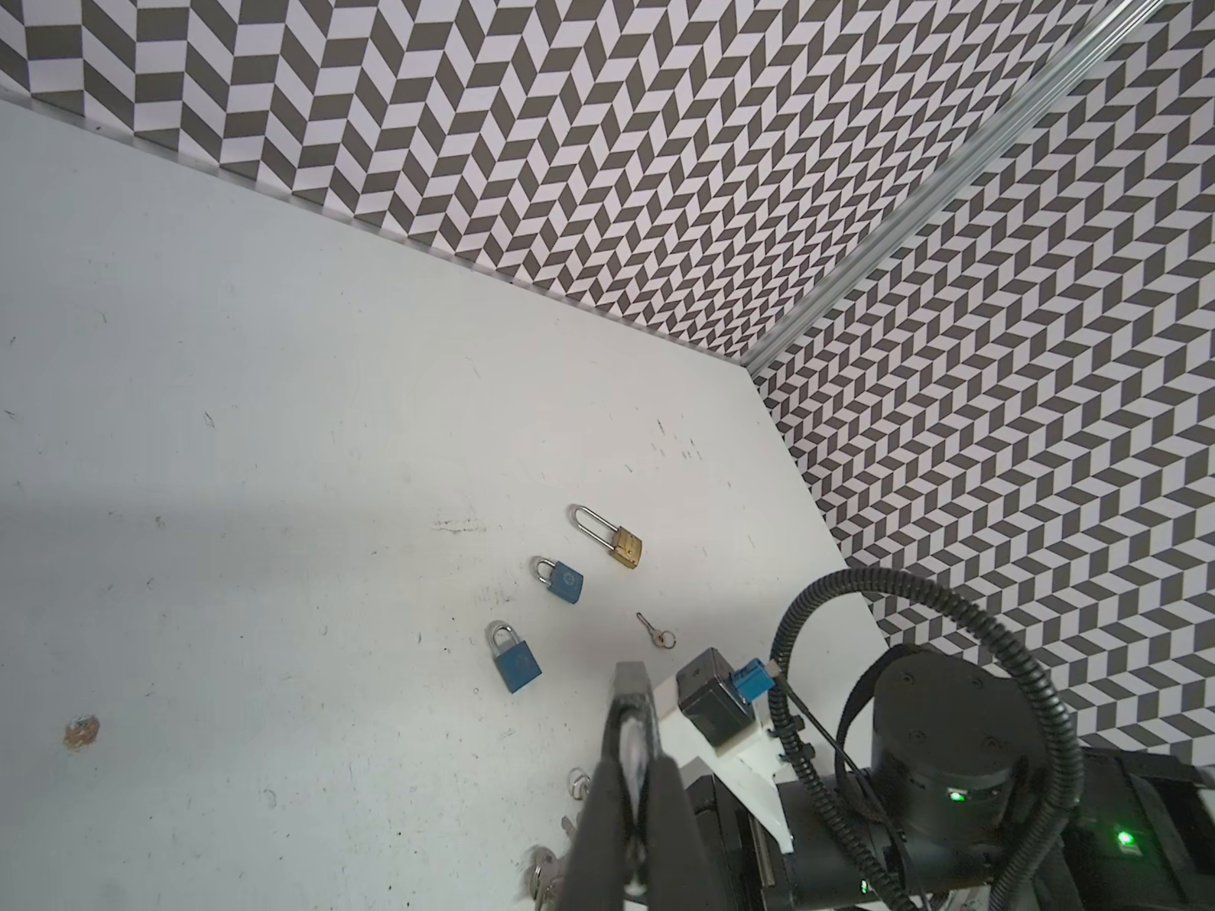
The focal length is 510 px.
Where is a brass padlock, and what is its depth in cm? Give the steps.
Pixel: (626, 546)
Endpoints: (571, 512), (640, 556)
Size in the image = √((640 − 571)² + (556 − 512)²) = 82 px
True size ≈ 7.1 cm
Depth = focal length × true size / size in the image = 510 × 7.1 / 82 = 44.2 cm
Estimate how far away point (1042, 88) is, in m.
0.619
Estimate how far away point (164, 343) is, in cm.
30.4
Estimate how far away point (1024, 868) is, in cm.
21.1
